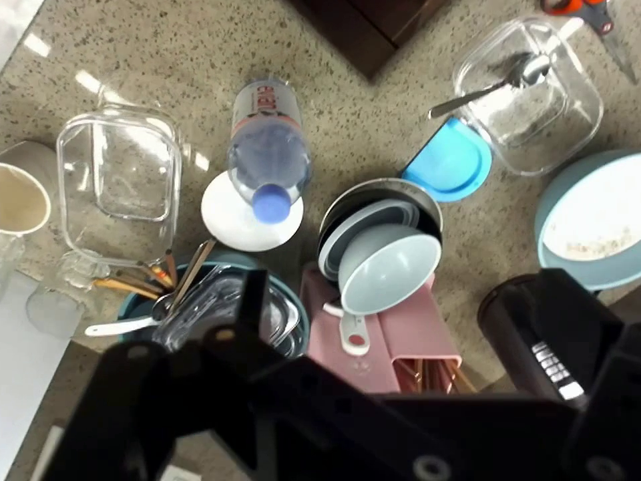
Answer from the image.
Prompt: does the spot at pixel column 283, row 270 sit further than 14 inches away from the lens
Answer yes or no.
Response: Yes.

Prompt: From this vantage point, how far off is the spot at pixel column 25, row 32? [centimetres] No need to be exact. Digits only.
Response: 51

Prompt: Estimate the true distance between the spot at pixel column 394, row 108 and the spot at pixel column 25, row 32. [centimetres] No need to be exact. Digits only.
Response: 42

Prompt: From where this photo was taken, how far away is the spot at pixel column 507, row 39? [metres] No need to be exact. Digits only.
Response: 0.58

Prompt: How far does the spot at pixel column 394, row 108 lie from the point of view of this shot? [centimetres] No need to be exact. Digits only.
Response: 61

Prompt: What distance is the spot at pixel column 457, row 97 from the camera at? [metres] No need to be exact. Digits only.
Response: 0.60

